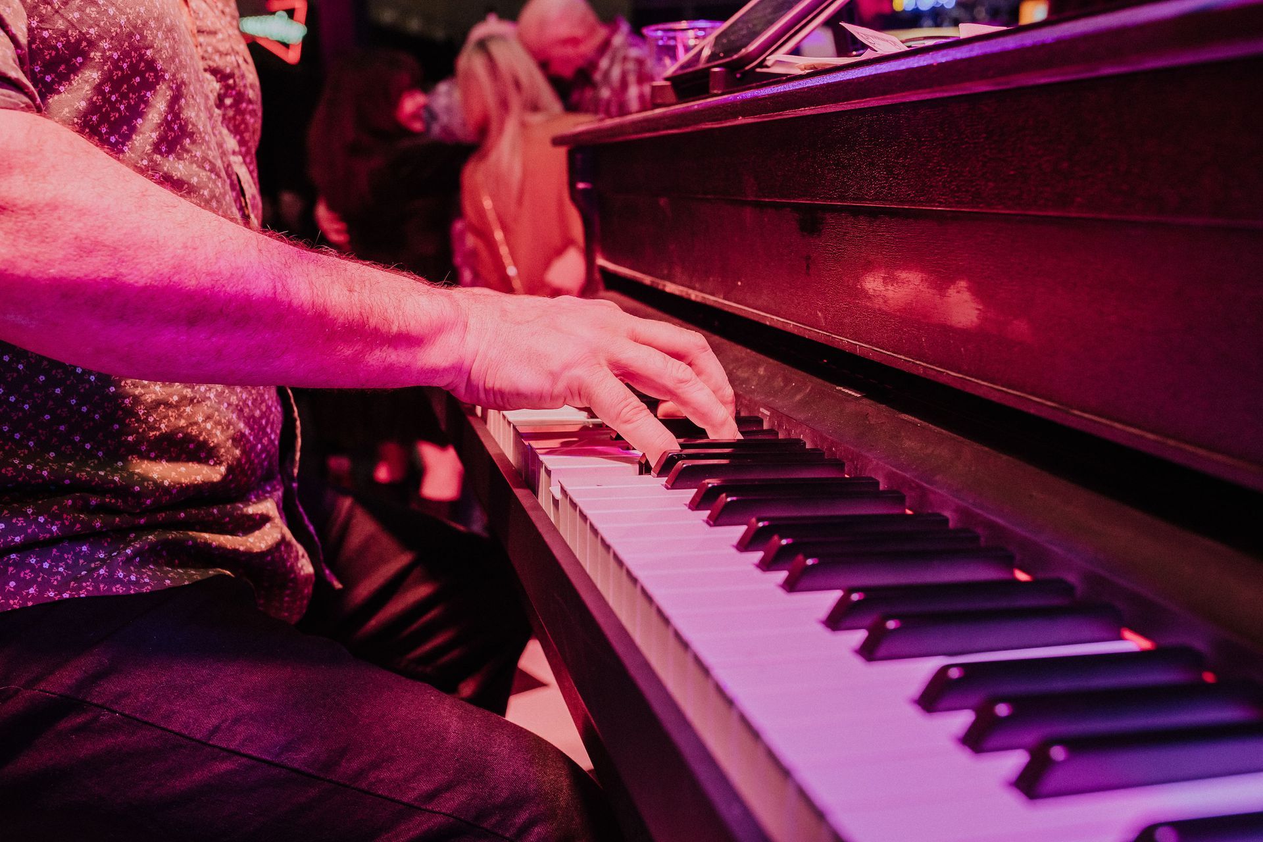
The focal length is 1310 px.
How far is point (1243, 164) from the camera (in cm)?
43.2
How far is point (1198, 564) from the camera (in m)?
0.444
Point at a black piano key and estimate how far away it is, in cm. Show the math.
Pixel: (1056, 675)
Edge pixels: (922, 691), (1202, 663)
Size in the image = √((1202 - 922)² + (691 - 663)²) = 281 px
Real size ≈ 9.0 cm
Distance = focal length · real size / size in the image = 1310 · 9.0 / 281 = 42.0 cm
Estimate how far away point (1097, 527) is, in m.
0.474
